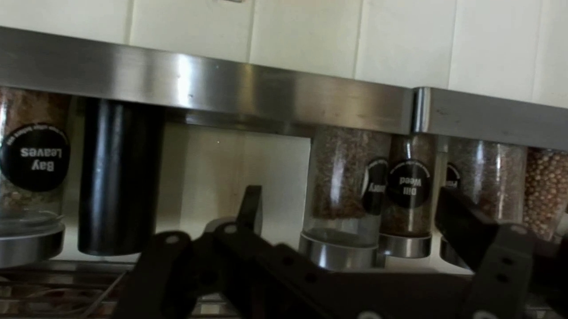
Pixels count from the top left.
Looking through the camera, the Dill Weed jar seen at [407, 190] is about 20.9 cm away.
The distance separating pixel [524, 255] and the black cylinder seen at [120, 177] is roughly 17.0 cm.
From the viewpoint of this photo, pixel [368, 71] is 25.7 cm away.
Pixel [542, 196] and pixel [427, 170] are 8.9 cm apart.
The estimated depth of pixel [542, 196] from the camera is 22.5 cm.
